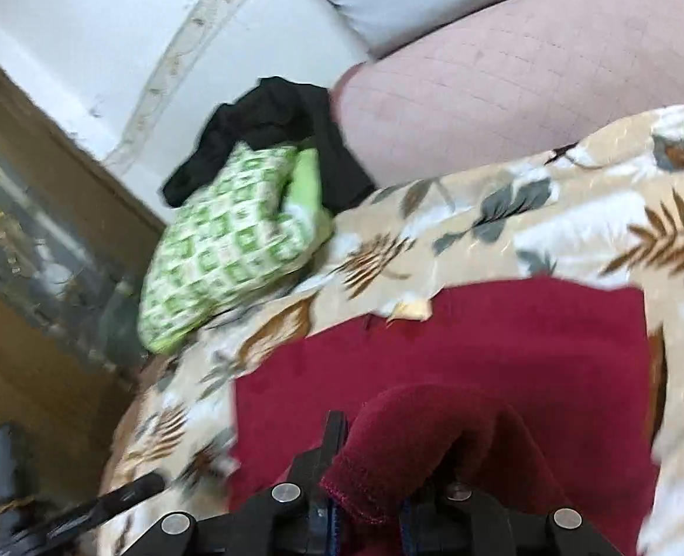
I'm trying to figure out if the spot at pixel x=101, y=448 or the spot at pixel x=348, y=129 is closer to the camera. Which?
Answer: the spot at pixel x=348, y=129
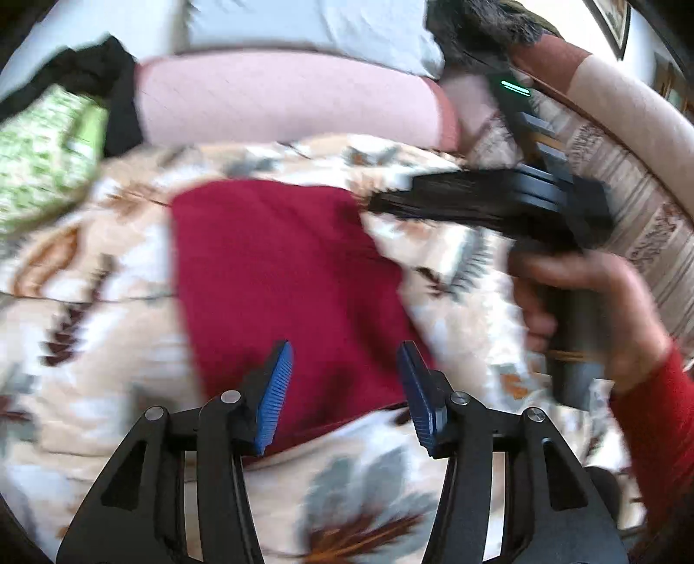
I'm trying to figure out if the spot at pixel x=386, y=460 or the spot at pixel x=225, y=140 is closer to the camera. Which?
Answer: the spot at pixel x=386, y=460
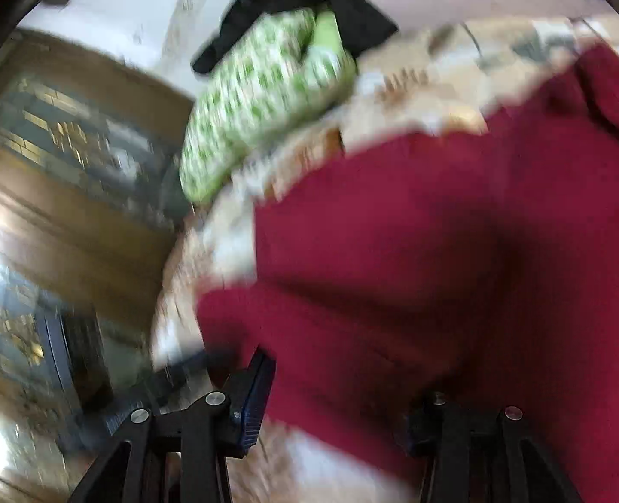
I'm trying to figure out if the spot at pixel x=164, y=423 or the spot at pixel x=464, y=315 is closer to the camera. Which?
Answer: the spot at pixel x=164, y=423
